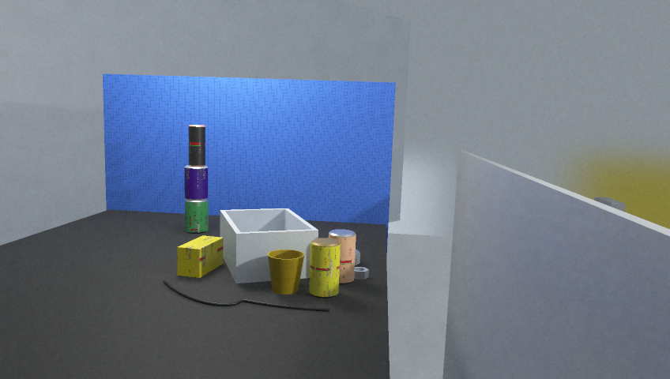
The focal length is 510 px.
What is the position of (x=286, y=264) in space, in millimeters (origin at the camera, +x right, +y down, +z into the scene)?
(-106, 165, 1111)

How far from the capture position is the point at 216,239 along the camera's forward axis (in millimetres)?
1308

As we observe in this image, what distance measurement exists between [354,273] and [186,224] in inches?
27.25

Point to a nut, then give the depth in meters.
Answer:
(361, 273), 1.253 meters

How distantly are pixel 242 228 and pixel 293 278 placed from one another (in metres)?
0.396

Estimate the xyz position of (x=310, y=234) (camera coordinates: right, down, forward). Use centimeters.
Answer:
(-6.1, 11.1, 123.7)

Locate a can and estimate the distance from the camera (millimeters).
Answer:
(196,216), 1655 millimeters

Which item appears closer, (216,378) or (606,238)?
(606,238)

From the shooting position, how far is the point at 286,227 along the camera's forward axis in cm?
149.4

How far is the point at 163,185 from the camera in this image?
1985mm

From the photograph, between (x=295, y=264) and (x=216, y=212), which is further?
(x=216, y=212)

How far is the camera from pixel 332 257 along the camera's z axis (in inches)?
43.42

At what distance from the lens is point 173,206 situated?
1.992 metres

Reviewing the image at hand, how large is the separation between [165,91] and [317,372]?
4.771 ft

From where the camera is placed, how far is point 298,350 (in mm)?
864

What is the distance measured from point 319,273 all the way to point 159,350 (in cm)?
37.6

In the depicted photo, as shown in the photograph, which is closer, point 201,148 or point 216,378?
point 216,378

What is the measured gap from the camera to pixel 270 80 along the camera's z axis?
1.889 metres

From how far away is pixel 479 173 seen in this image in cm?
147.0
